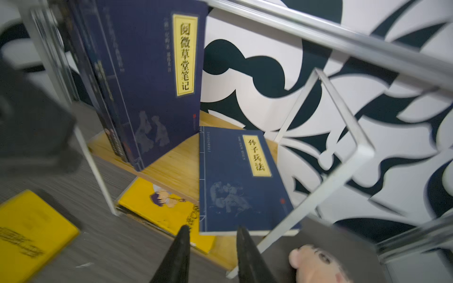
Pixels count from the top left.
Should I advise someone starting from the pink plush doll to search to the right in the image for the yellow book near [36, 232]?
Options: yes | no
no

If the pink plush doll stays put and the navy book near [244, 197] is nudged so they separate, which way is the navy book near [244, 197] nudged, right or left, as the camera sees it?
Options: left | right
left

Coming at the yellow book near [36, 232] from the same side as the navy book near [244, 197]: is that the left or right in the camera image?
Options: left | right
right

